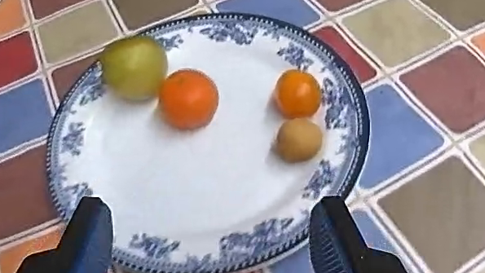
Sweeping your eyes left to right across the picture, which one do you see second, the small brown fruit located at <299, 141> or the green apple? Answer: the small brown fruit
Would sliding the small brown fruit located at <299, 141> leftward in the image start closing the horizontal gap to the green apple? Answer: yes
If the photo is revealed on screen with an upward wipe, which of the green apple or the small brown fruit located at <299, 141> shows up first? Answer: the small brown fruit
